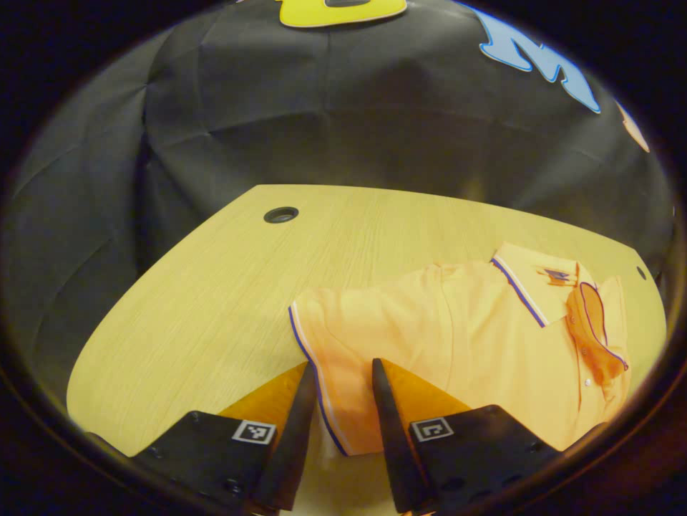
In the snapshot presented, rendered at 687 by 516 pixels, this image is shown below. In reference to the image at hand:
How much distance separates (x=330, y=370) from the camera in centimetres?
14.0

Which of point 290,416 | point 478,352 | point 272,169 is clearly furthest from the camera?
point 272,169

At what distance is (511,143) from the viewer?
287 millimetres

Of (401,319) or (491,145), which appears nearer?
(401,319)

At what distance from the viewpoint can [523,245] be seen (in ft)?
0.852

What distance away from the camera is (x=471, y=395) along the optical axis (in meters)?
0.119

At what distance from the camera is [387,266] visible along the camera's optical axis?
0.238 m

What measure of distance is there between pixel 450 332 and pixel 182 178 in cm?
71.9

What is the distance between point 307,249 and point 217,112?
0.447 meters

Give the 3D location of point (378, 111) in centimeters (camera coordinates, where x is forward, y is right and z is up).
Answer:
(32.8, 6.3, 29.7)

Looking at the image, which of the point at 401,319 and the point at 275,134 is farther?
the point at 275,134

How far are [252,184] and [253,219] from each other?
21.8cm

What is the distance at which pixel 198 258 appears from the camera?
10.33 inches

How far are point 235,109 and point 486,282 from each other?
1.863ft

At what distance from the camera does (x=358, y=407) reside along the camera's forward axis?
0.382ft

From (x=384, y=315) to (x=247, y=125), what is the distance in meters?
0.493

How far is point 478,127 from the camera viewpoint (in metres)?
0.293

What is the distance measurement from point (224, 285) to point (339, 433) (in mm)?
196

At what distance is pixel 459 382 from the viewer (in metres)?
0.128

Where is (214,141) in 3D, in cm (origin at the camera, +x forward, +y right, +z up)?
(41.8, -30.7, 31.9)

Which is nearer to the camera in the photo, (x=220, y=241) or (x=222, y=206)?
(x=220, y=241)

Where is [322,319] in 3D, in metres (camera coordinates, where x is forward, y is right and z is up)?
(0.178, -0.017, -0.057)

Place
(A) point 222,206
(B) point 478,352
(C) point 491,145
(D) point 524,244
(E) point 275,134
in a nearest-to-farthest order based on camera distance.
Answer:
(B) point 478,352 < (D) point 524,244 < (C) point 491,145 < (E) point 275,134 < (A) point 222,206
